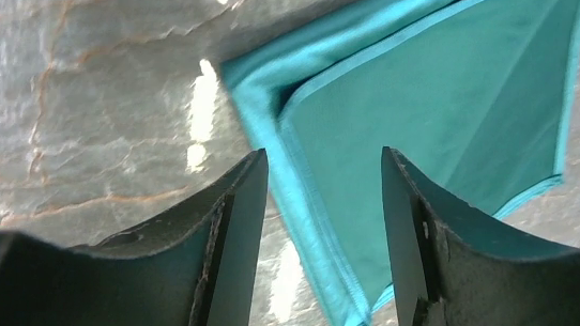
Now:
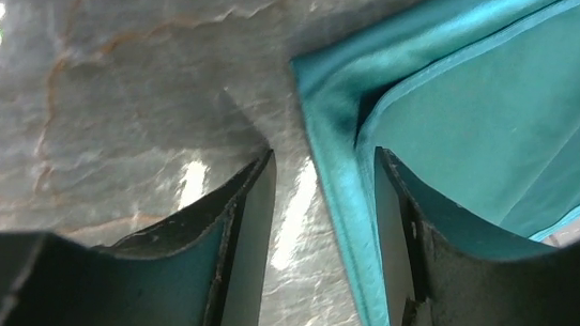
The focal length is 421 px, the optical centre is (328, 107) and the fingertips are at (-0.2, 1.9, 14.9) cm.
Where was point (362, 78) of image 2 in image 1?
[277, 76]
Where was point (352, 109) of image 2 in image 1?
[271, 101]
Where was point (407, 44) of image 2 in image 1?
[309, 48]
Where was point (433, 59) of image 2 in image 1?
[336, 60]
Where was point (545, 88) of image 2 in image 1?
[444, 84]
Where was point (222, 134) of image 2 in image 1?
[173, 125]
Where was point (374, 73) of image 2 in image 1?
[286, 71]
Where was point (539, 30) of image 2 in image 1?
[426, 36]
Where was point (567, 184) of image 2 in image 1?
[497, 174]
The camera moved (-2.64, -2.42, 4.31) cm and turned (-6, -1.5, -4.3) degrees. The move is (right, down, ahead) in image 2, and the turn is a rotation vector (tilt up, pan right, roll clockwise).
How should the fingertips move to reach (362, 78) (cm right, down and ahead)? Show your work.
Same point in image 1: (277, 76)
Lens distortion: small
Without the rotation = (277, 76) rotated by (6, 1.5, 4.3) degrees = (292, 28)
Disparity in x = 292 - 362 = -70 px
Pixels from centre = 292 - 328 = -36 px
Depth = (focal length * move right - pixels from centre * move ahead) / disparity = (421 * (-2.64) - (-36) * 4.31) / (-70) = (-1111.44 - (-155.16)) / (-70) = -956.28 / (-70) = 13.7 cm
Right of the camera = (x - centre x) * depth / focal length = (362 - 328) * 13.7 / 421 = 1.1 cm
Down from the camera = (y - centre y) * depth / focal length = (78 - 107) * 13.7 / 421 = -0.9 cm
Offset = (right, down, depth) - fingertips = (1.1, -0.9, 13.7) - (-0.2, 1.9, 14.9) = (1.3, -2.8, -1.2) cm
Between the fingers? no
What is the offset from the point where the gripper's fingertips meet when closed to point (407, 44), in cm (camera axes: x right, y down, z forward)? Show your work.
Same point in image 1: (309, 48)
Lens distortion: small
Without the rotation = (309, 48) rotated by (6, 1.5, 4.3) degrees = (326, 1)
Disparity in x = 326 - 407 = -81 px
Pixels from centre = 326 - 328 = -2 px
Depth = (focal length * move right - pixels from centre * move ahead) / disparity = (421 * (-2.64) - (-2) * 4.31) / (-81) = (-1111.44 - (-8.62)) / (-81) = -1102.82 / (-81) = 13.6 cm
Right of the camera = (x - centre x) * depth / focal length = (407 - 328) * 13.6 / 421 = 2.6 cm
Down from the camera = (y - centre y) * depth / focal length = (44 - 107) * 13.6 / 421 = -2.0 cm
Offset = (right, down, depth) - fingertips = (2.6, -2.0, 13.6) - (-0.2, 1.9, 14.9) = (2.8, -3.9, -1.3) cm
Between the fingers? no
